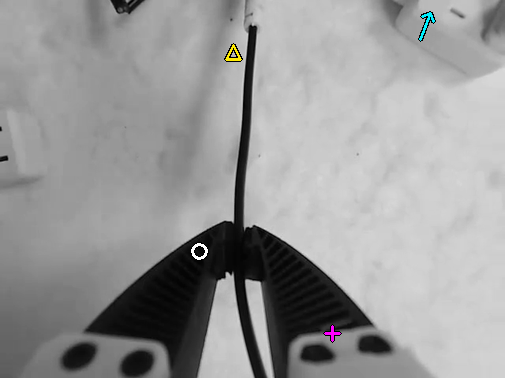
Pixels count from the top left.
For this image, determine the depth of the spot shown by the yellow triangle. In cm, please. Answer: 16.4 cm.
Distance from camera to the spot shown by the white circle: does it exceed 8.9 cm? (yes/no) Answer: Yes.
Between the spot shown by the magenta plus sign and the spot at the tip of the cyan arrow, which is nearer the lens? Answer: The spot shown by the magenta plus sign.
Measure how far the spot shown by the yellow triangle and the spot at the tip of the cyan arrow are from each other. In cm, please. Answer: 8.3 cm.
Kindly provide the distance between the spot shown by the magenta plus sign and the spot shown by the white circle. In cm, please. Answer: 5.1 cm.
